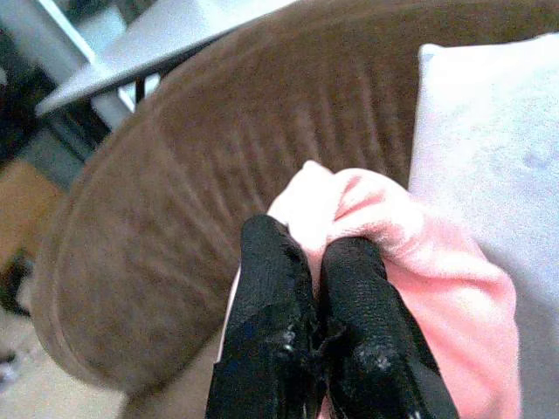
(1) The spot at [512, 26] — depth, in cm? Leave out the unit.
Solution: 31.2
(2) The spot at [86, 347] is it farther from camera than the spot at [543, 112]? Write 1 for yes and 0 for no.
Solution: 1
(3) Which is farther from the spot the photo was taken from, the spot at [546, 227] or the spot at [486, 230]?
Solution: spot at [486, 230]
